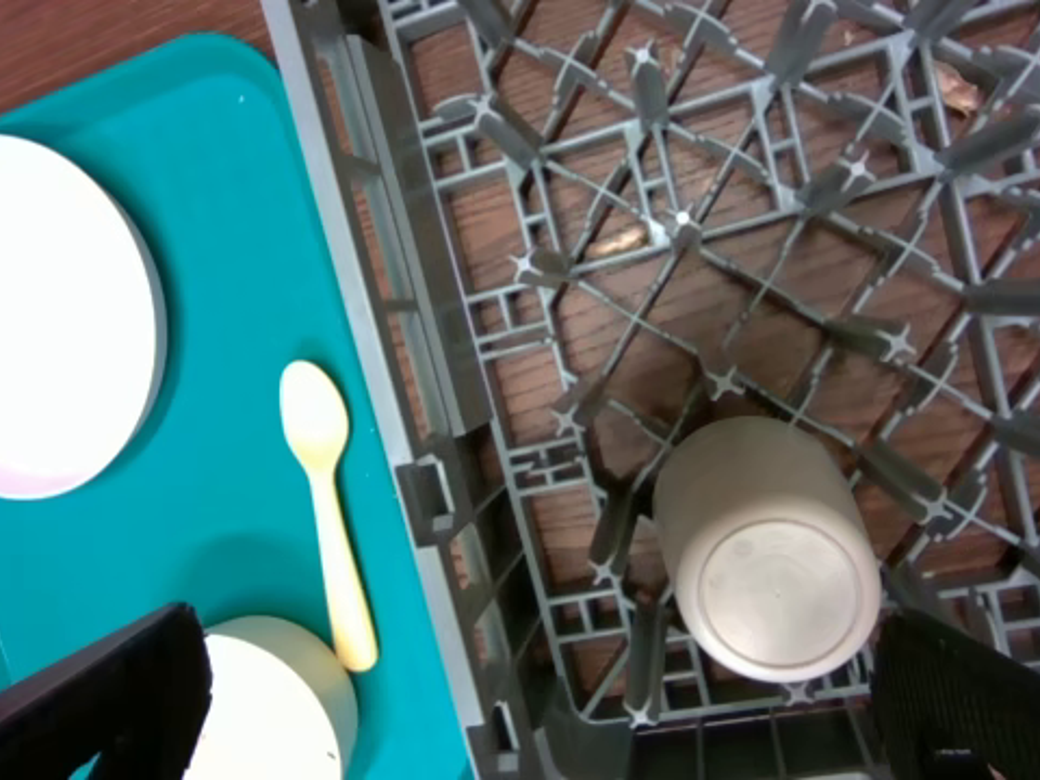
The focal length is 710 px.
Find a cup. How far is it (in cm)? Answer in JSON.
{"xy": [768, 553], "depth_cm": 19.6}
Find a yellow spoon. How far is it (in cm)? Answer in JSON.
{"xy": [310, 399], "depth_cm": 33.8}
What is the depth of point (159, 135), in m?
0.351
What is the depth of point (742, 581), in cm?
19.9
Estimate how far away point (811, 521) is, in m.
0.193
